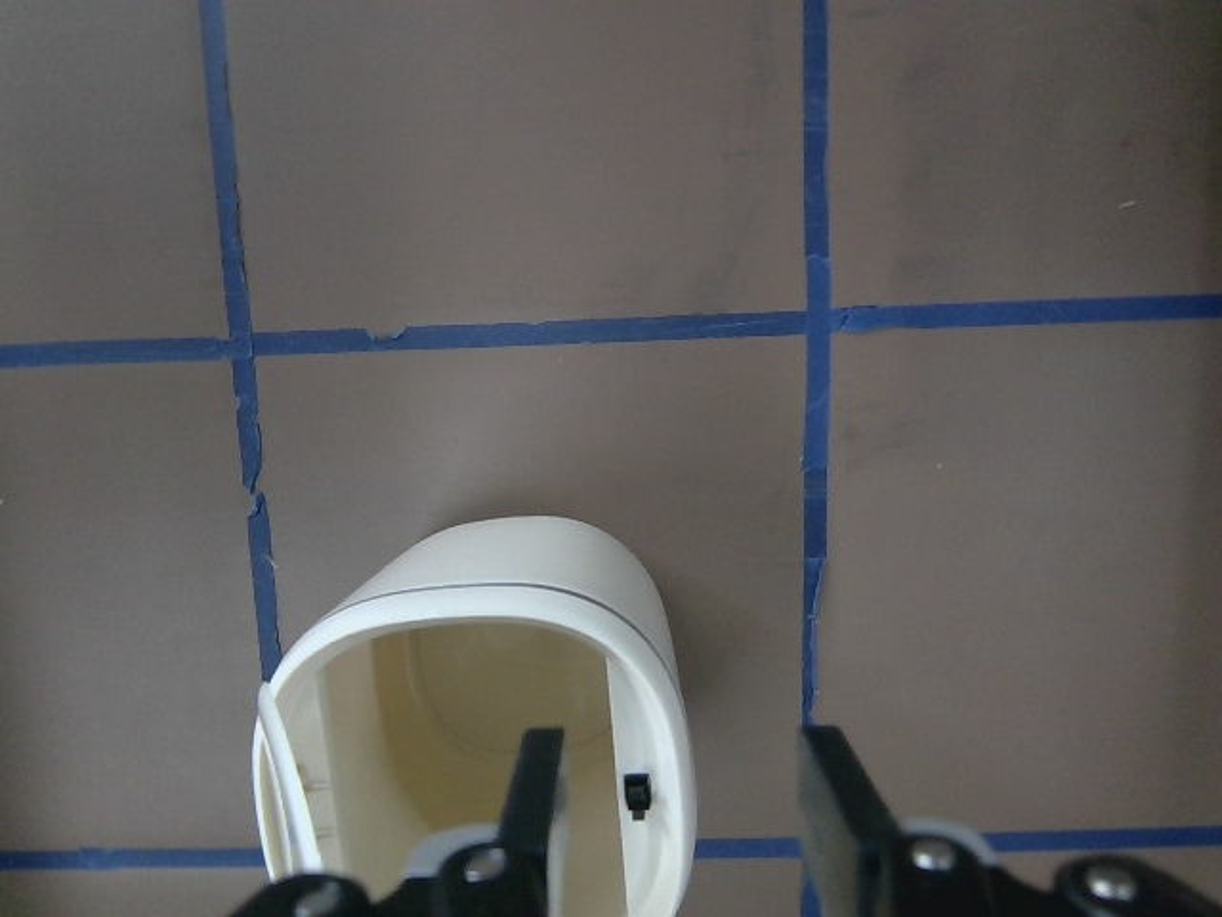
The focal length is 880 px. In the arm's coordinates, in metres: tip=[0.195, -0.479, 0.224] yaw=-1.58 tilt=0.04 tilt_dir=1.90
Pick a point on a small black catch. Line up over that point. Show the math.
Small black catch: at (634, 791)
Spot straight below the gripper: (663, 537)
Error right in the image ≈ -0.011 m
Error up in the image ≈ -0.050 m
Image right, in the arm's axes = (cos(yaw), sin(yaw)) = (cos(-1.58), sin(-1.58)) = (-0.009, -1.000)
Image up, in the arm's axes = (-sin(yaw), cos(yaw)) = (1.000, -0.009)
Move = error right · image right + error up · image up = -0.011 · (-0.009, -1.000) + (-0.050) · (1.000, -0.009) = (-0.050, 0.011) m
New position = tip + move = (0.195, -0.479) + (-0.050, 0.011) = (0.145, -0.468) m
Length of the move = √((-0.050)² + 0.011²) = 0.051 m
Lined up to begin with (within 0.02 m)? 0.051 ≥ 0.02, so no
